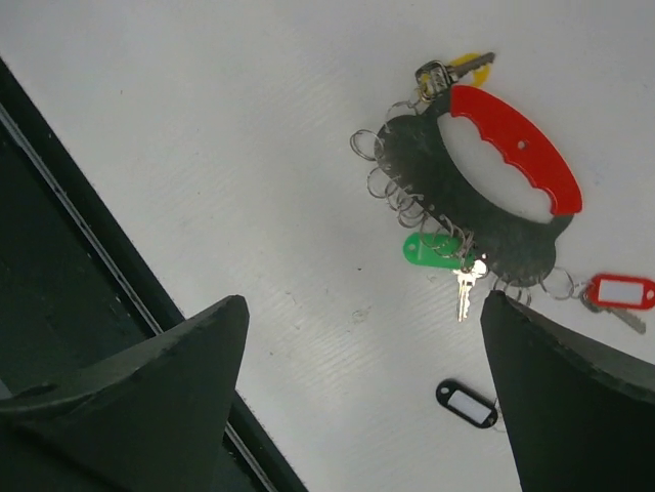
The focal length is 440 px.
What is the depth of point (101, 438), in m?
0.069
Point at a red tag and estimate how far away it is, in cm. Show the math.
Pixel: (617, 291)
Edge pixels: (621, 308), (624, 275)
Size in the image = √((624 - 621)² + (308 - 275)²) = 33 px
True size ≈ 2.3 cm
Depth = focal length · true size / size in the image = 440 · 2.3 / 33 = 30.7 cm
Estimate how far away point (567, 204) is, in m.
0.298
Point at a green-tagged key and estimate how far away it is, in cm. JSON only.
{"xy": [425, 256], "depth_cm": 31.1}
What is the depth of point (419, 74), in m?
0.294
